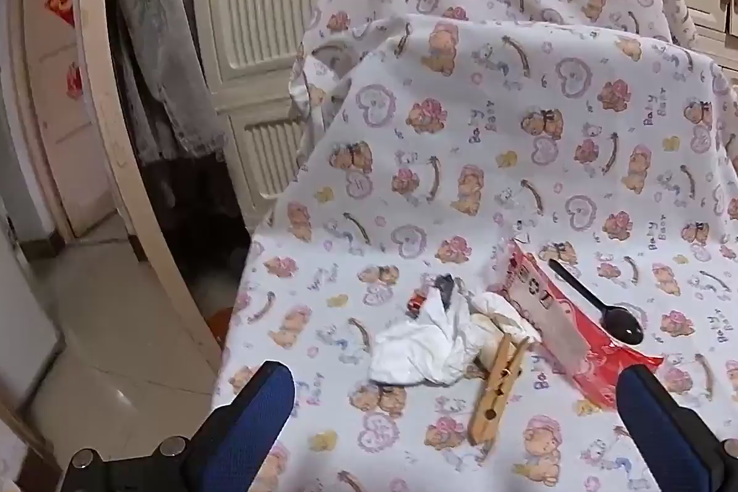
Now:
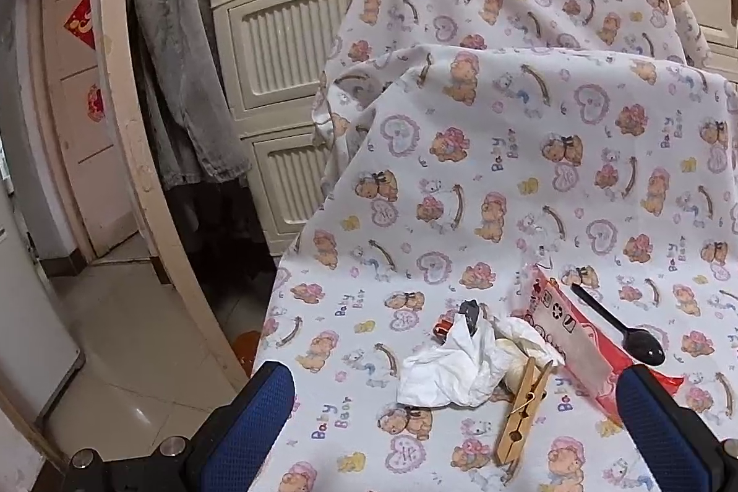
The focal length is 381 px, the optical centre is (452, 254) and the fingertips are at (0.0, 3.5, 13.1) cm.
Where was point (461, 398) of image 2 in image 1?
[435, 375]
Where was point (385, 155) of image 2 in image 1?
[360, 126]
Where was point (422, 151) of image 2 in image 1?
[398, 122]
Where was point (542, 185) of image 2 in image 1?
[520, 158]
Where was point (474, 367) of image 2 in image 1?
[448, 343]
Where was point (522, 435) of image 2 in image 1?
[497, 413]
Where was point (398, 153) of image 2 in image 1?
[373, 123]
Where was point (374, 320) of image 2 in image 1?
[347, 295]
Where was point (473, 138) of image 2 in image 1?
[451, 109]
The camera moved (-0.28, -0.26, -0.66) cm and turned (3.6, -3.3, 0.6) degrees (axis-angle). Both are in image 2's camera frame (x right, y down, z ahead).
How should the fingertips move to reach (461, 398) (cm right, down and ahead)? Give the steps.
Match in image 1: (435, 375)
Lens distortion: small
Corrected for the turn = (435, 375) rotated by (-3.6, 3.3, -0.6) degrees = (458, 402)
Disparity in y = 402 - 398 = 4 px, too small to triangulate
Estimated depth ≈ 23.3 cm
Right of the camera ≈ 0.6 cm
Down from the camera ≈ 9.3 cm
Offset = (right, down, depth) - fingertips = (0.6, 9.3, 23.3) - (0.0, 3.5, 13.1) = (0.6, 5.8, 10.2) cm
Between the fingers? no
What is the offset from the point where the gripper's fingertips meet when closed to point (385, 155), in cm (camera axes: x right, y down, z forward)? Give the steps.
Match in image 1: (360, 126)
Lens distortion: small
Corrected for the turn = (360, 126) rotated by (-3.6, 3.3, -0.6) degrees = (383, 154)
Disparity in x = 383 - 385 = -2 px, too small to triangulate
Estimated depth ≈ 31.0 cm
Right of the camera ≈ -5.7 cm
Down from the camera ≈ -8.3 cm
Offset = (right, down, depth) - fingertips = (-5.7, -8.3, 31.0) - (0.0, 3.5, 13.1) = (-5.7, -11.8, 17.9) cm
Between the fingers? no
